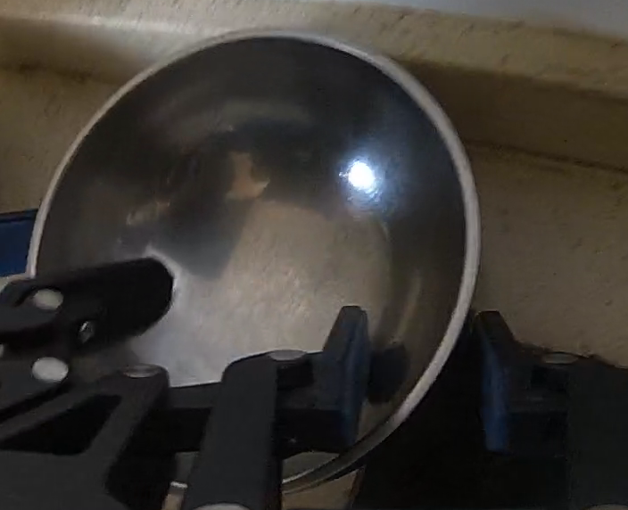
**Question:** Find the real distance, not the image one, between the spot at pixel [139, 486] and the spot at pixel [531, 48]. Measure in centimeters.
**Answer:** Roughly 13.4 centimeters

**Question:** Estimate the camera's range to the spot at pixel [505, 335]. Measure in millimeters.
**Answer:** Roughly 119 millimeters

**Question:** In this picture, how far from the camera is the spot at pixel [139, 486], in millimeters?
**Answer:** Roughly 76 millimeters

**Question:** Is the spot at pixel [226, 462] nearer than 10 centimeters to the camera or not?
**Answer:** Yes

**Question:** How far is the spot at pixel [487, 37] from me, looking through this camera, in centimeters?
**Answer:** Roughly 15.8 centimeters

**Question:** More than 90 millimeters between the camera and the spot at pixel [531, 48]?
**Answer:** Yes

